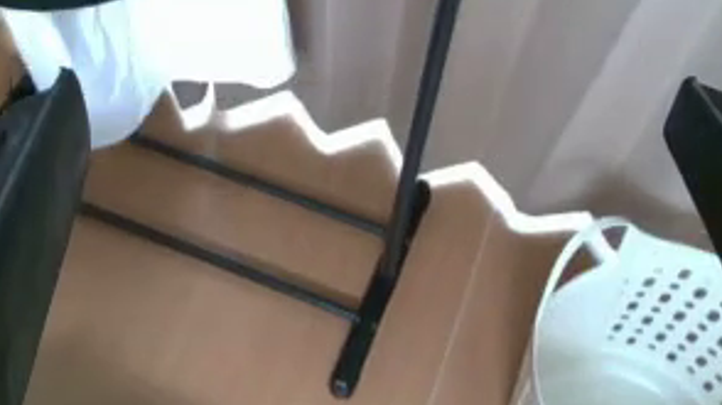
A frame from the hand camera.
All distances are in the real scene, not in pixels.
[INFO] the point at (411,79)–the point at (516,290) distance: 0.4 m.
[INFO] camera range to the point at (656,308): 1.2 m.
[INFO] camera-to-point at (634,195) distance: 1.3 m.
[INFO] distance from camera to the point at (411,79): 1.3 m.
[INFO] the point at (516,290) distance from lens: 1.4 m.
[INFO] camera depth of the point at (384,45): 1.3 m.
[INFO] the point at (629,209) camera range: 1.3 m.
